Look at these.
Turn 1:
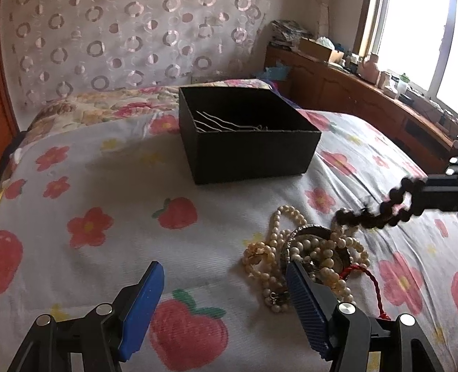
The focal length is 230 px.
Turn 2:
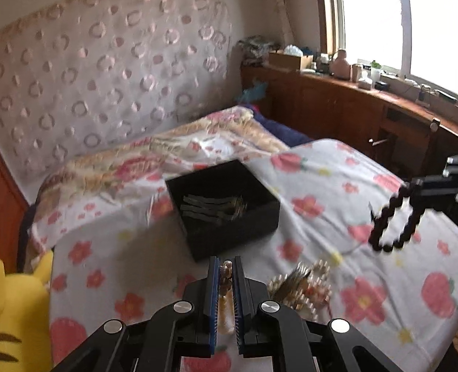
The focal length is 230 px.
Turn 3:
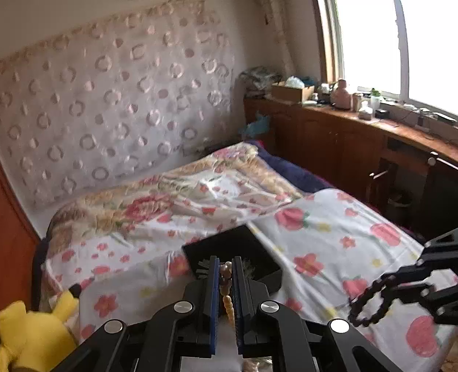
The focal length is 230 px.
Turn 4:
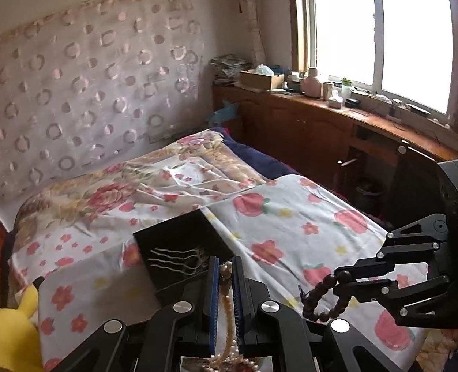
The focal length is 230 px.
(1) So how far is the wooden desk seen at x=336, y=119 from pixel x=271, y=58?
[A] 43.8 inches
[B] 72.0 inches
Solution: A
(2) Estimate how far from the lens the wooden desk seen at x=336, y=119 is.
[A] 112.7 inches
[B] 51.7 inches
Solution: B
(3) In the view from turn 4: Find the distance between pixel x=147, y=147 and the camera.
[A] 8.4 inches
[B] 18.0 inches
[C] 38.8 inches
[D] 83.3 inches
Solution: D
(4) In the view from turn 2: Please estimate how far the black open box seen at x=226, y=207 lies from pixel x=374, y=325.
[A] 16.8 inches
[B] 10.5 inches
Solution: B
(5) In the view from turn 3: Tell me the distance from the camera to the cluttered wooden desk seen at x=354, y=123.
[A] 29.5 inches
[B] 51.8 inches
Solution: B
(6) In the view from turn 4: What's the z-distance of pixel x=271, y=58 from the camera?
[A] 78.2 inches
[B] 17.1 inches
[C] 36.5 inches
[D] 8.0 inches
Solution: A
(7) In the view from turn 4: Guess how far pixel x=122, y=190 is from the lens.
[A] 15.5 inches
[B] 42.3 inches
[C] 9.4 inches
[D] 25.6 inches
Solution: B
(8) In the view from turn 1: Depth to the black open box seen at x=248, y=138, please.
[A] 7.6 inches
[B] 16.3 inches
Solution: A
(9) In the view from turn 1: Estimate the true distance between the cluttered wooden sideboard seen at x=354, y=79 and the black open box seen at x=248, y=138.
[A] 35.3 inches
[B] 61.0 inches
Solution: B
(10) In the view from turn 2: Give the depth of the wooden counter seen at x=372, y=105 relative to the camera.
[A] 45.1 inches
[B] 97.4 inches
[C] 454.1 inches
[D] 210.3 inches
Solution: A
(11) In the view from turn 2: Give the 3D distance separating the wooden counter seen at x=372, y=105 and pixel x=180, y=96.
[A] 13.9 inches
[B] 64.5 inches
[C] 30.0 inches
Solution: B
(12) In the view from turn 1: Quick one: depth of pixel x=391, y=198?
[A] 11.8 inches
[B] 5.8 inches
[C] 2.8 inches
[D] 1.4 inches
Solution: B
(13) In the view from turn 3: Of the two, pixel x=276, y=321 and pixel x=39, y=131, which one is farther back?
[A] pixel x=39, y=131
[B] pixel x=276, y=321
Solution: A
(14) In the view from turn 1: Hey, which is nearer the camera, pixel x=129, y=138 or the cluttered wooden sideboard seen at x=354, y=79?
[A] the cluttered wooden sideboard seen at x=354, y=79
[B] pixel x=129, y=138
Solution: B
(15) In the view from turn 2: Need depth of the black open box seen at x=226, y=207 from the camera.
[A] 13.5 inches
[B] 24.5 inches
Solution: A
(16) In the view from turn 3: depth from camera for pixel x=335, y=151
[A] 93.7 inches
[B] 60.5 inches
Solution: B
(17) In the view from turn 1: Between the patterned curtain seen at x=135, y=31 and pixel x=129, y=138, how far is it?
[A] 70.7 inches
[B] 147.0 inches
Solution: A
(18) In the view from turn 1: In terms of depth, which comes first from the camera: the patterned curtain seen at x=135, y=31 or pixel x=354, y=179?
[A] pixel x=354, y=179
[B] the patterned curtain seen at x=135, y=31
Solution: A
